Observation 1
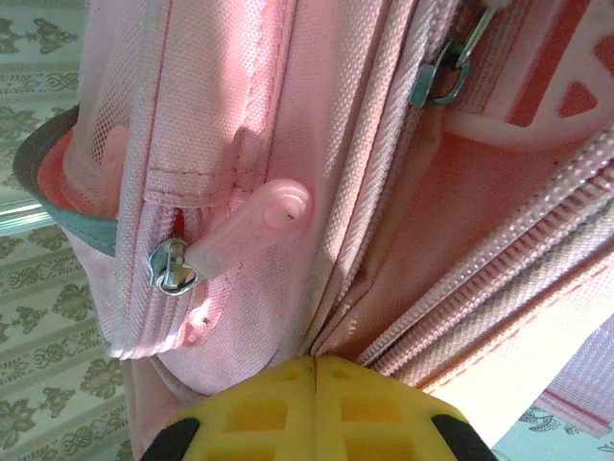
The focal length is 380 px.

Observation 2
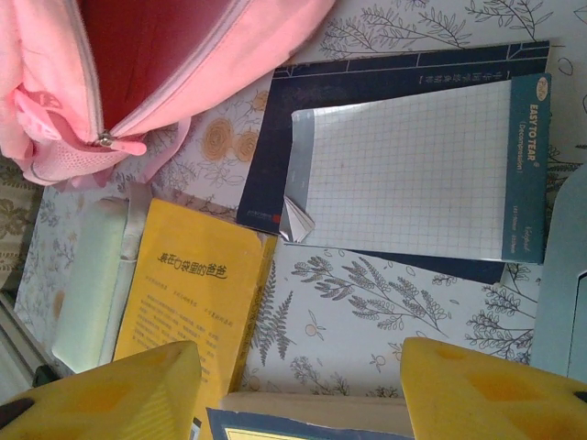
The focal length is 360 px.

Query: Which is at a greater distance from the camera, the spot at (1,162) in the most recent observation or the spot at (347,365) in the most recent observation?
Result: I'd go with the spot at (1,162) in the most recent observation.
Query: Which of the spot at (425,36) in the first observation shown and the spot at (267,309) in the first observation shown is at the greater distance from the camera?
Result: The spot at (267,309) in the first observation shown, I'd say.
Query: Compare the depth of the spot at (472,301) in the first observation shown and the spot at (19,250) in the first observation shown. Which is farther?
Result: the spot at (19,250) in the first observation shown
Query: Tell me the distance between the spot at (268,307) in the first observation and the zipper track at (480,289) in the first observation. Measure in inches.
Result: My estimate is 2.0 inches.
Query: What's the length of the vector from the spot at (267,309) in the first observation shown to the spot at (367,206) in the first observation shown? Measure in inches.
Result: Just about 1.5 inches.
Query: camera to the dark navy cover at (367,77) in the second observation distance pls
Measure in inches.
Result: That's 9.4 inches.
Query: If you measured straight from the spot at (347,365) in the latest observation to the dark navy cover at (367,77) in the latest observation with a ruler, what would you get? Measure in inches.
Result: It comes to 7.4 inches.
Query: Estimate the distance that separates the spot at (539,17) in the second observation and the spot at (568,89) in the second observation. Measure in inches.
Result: Straight line: 1.8 inches.
